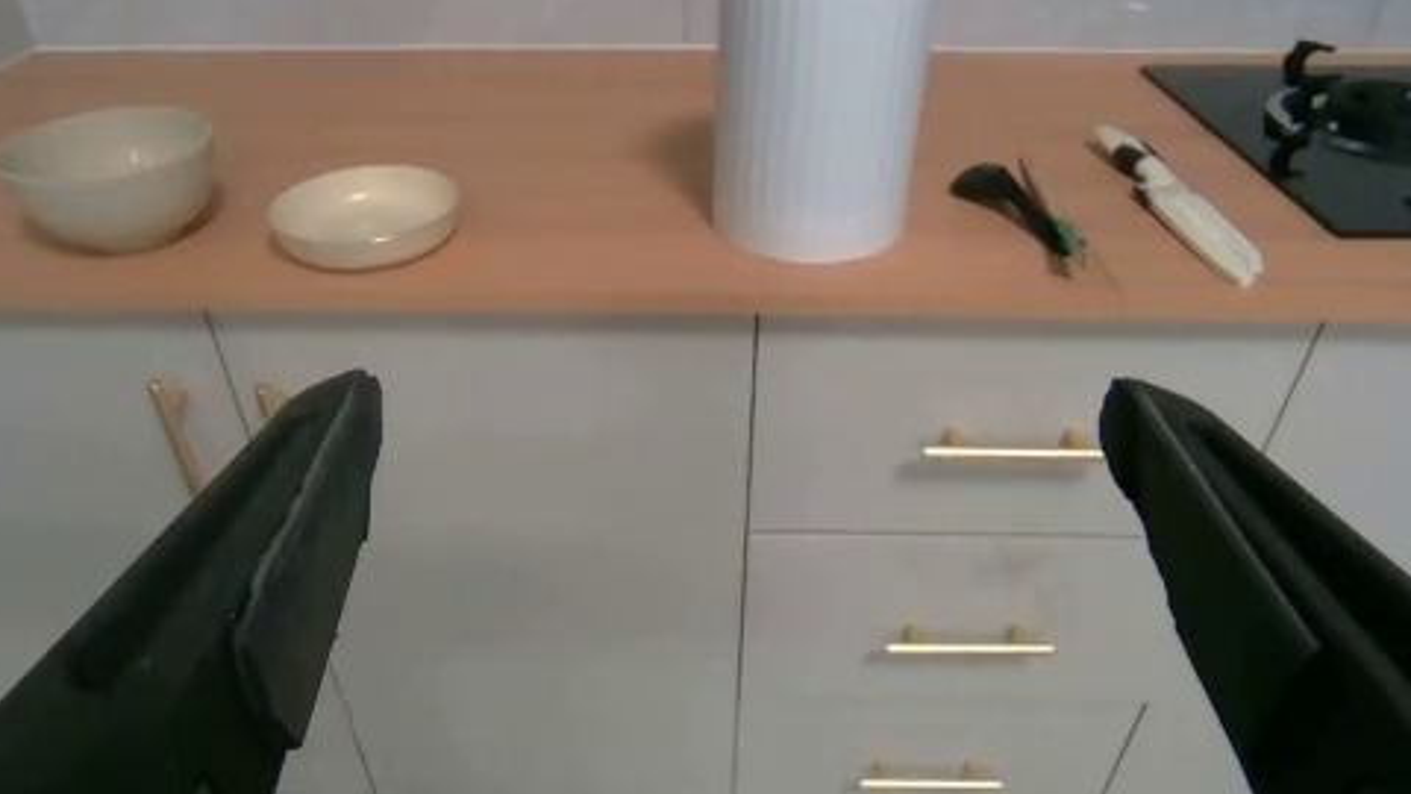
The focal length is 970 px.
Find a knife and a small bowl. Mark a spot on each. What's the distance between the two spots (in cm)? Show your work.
Knife: pixel (1189, 213), depth ~ 69.2 cm
Small bowl: pixel (324, 213), depth ~ 70.5 cm
Difference in the image plane ~ 62.7 cm
Depth difference = 70.5 - 69.2 = 1.3 cm
Distance = sqrt(difference in the image plane**2 + depth difference**2) = sqrt(62.7**2 + 1.3**2) = 62.7 cm
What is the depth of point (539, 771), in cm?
99.1
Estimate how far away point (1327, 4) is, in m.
1.04
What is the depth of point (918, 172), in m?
0.77
